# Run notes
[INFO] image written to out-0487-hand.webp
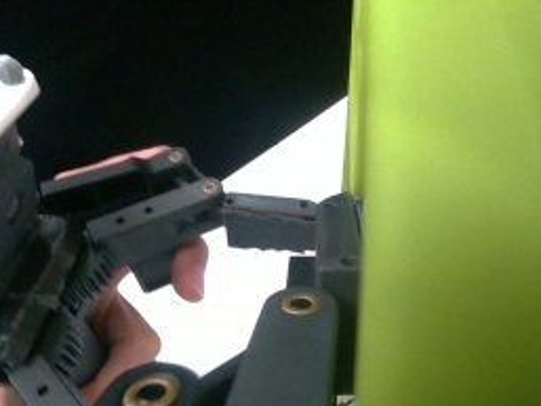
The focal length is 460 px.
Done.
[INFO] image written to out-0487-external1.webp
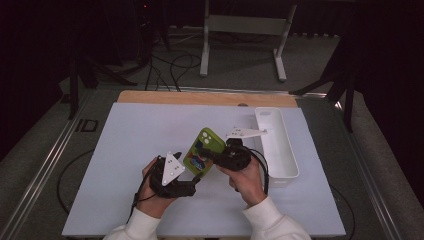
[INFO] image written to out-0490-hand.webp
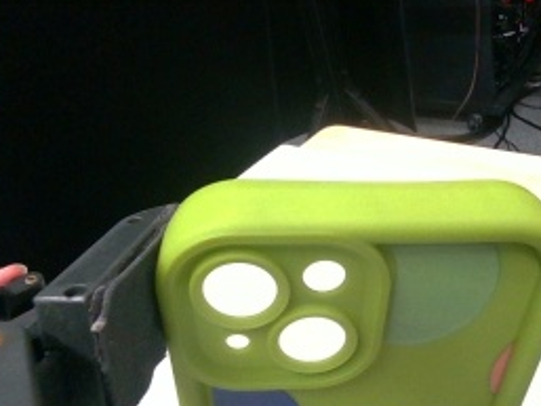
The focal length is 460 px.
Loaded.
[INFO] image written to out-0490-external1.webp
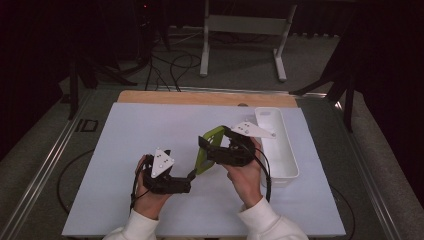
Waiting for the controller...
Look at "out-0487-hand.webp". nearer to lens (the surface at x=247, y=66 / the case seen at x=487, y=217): case seen at x=487, y=217
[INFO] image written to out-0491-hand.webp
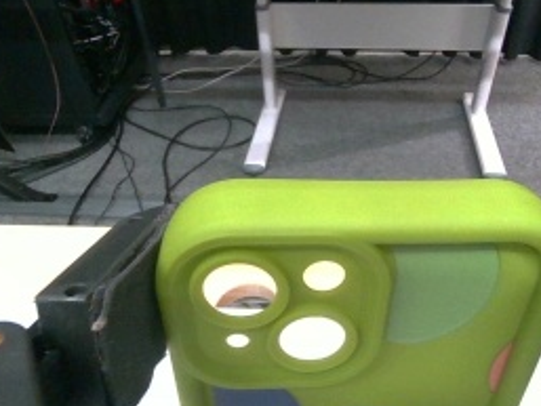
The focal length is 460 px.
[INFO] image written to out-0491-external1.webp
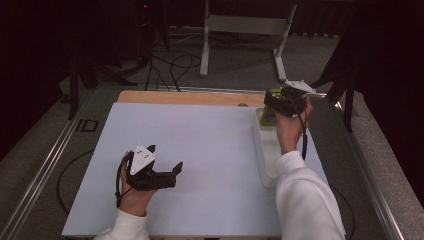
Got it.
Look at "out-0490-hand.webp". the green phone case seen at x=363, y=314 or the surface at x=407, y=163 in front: green phone case seen at x=363, y=314
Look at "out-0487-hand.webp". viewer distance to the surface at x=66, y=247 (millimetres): 154
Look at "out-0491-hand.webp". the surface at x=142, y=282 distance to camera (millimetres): 76
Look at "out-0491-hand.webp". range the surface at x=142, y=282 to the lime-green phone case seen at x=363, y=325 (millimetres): 38
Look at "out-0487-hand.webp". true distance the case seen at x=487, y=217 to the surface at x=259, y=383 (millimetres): 36
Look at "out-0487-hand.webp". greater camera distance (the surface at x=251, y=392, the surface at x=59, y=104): surface at x=59, y=104
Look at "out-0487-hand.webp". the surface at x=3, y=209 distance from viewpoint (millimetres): 136
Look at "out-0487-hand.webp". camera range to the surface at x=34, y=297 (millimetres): 142
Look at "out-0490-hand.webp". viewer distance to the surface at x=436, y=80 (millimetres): 1590
